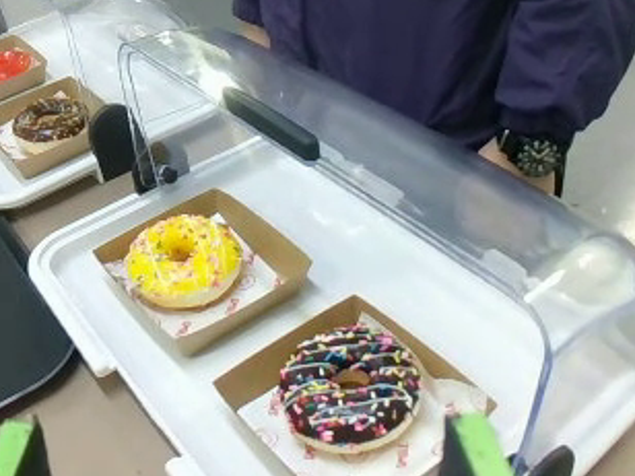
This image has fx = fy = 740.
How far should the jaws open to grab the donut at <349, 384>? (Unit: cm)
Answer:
8.9 cm
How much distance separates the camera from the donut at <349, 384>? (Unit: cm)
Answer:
46.0 cm
